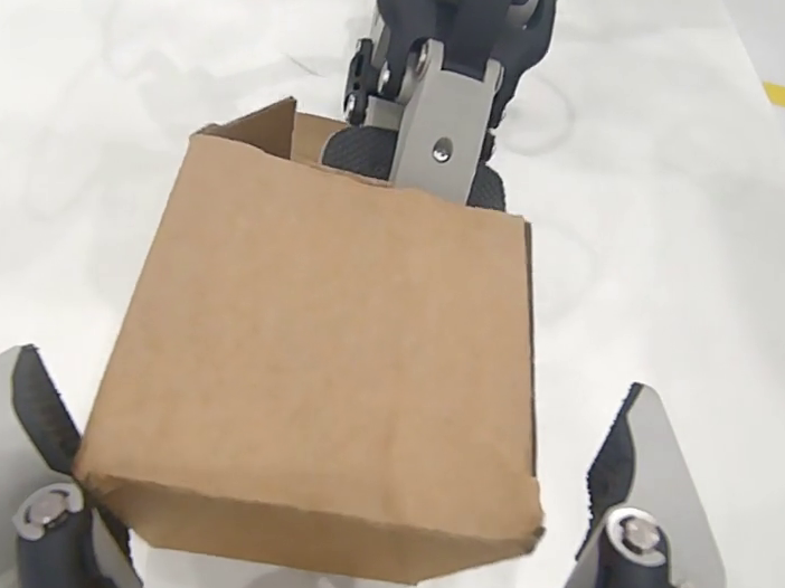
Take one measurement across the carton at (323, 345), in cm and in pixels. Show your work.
Physical size ≈ 7.9 cm
Edges: (126, 315), (532, 378)
Size in the image = √((532 − 126)² + (378 − 315)²) = 411 px
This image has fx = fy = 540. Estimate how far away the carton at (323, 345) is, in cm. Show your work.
Depth = focal length × physical size ÷ size in the image = 540 × 7.9 ÷ 411 = 10.4 cm
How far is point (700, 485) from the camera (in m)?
0.20
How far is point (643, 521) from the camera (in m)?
0.09
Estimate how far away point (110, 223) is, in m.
0.20
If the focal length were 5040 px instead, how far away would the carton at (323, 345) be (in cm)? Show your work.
Depth = focal length × physical size ÷ size in the image = 5040 × 7.9 ÷ 411 = 96.9 cm
